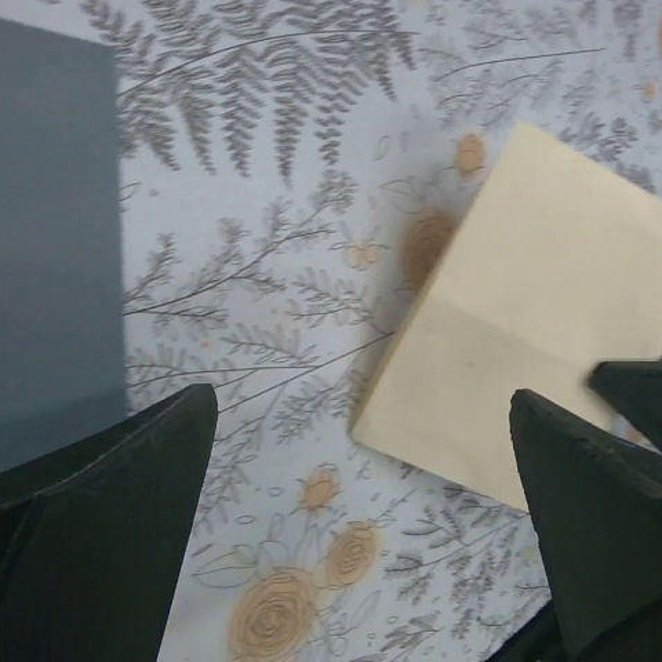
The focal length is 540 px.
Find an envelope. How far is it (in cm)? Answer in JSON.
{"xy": [567, 272], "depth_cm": 21.7}
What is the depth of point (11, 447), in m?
0.160
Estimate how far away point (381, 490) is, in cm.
25.1
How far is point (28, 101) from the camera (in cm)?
15.5
